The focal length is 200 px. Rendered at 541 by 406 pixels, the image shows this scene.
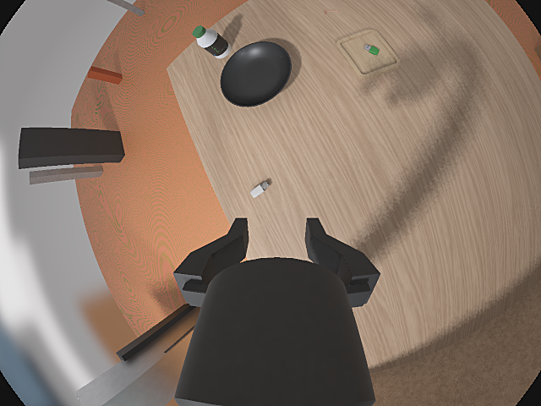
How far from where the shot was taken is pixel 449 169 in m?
0.27

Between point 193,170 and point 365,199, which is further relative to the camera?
point 193,170

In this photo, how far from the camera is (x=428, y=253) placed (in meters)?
0.30

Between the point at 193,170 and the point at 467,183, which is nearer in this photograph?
the point at 467,183

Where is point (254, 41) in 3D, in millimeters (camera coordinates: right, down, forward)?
(-40, -392, 366)

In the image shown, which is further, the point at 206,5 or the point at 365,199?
the point at 206,5

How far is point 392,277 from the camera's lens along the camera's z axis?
0.34 m

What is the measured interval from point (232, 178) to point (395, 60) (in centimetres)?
44.0

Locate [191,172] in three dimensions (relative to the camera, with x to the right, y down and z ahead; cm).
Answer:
(-64.3, -24.4, 151.1)

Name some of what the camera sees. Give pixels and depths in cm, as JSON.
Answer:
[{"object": "plug", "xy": [259, 189], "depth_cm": 40.3}, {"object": "bottle", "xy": [211, 41], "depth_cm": 33.0}, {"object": "bowl", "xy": [255, 74], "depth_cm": 37.5}, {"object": "tray", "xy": [365, 59], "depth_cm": 29.1}]

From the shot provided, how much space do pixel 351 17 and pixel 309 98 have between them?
0.804 feet

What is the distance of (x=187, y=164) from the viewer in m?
1.52

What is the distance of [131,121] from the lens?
69.92 inches

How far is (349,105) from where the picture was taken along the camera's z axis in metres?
0.33

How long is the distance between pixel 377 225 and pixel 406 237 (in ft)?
0.22

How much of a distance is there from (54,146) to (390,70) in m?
2.48

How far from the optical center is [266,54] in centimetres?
35.2

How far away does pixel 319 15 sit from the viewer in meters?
0.30
